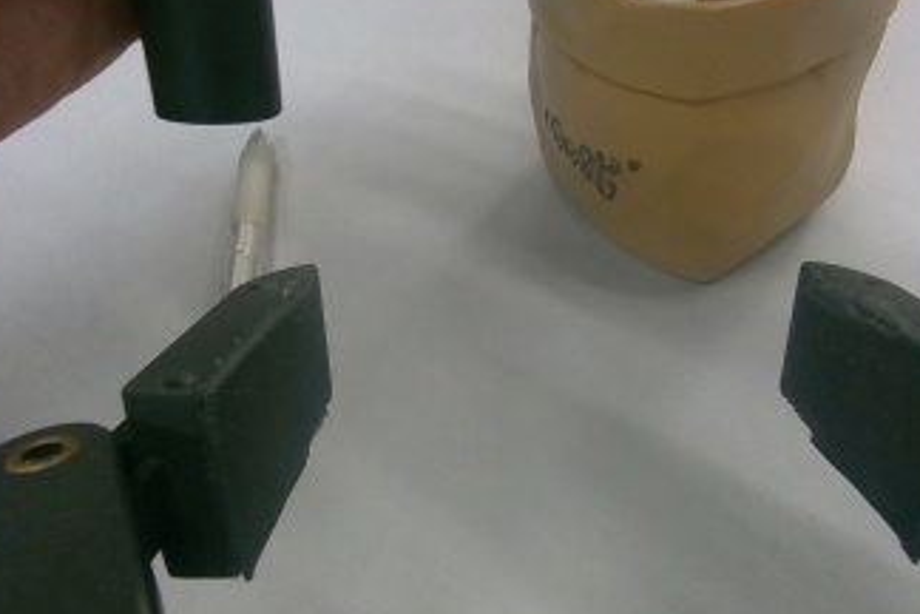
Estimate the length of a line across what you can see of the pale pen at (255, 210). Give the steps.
Physical size ≈ 1.4 cm
Opposite edges: (231, 209), (276, 212)
Apparent size = √((276 - 231)² + (212 - 209)²) = 45 px
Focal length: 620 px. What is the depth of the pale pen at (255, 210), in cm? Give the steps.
Distance = focal length × physical size / apparent size = 620 × 1.4 / 45 = 19.3 cm
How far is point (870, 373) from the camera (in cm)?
8.0
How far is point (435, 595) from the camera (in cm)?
12.9
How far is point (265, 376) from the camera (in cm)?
7.8
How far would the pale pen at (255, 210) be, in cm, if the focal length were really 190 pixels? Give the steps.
Distance = focal length × physical size / apparent size = 190 × 1.4 / 45 = 5.9 cm
